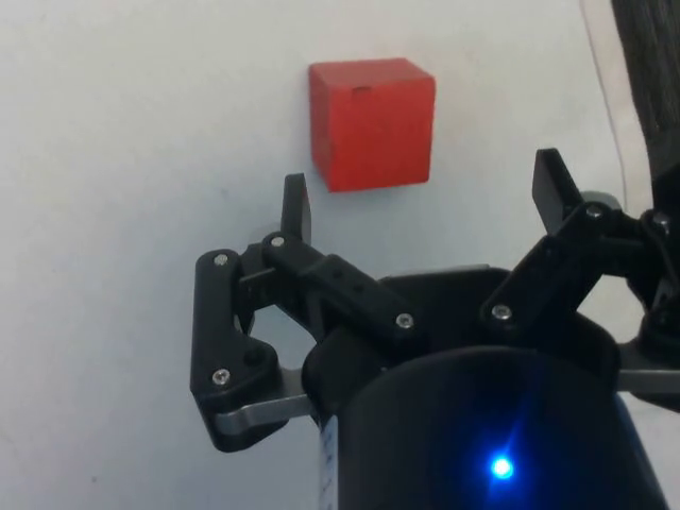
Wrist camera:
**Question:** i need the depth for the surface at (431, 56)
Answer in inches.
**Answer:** I'd estimate 13.2 inches.

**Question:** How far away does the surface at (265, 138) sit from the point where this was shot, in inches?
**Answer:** I'd estimate 13.1 inches.

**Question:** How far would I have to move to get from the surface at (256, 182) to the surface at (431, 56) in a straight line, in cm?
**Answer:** Around 11.2 centimeters, point to point.

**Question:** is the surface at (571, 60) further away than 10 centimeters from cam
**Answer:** yes

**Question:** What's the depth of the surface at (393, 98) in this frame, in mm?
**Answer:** That's 289 millimeters.

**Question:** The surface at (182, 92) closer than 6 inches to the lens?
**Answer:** no

